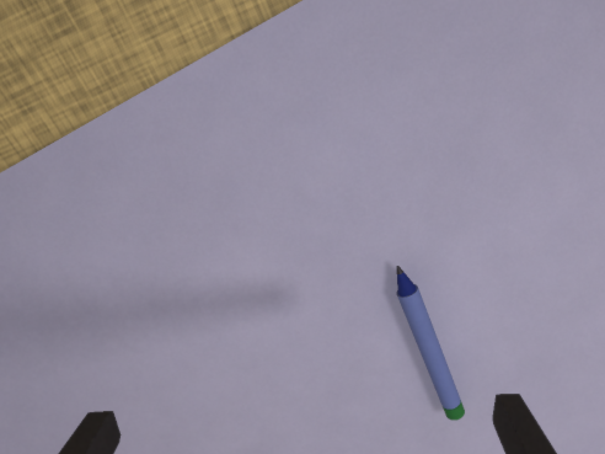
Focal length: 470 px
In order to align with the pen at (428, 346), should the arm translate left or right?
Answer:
right
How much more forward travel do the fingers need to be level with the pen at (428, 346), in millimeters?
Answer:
roughly 65 mm
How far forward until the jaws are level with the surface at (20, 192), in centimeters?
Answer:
roughly 7.1 cm
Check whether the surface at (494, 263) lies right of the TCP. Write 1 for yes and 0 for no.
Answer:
1
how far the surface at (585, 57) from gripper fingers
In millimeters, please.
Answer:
roughly 146 mm
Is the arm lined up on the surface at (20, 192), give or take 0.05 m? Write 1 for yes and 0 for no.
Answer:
0
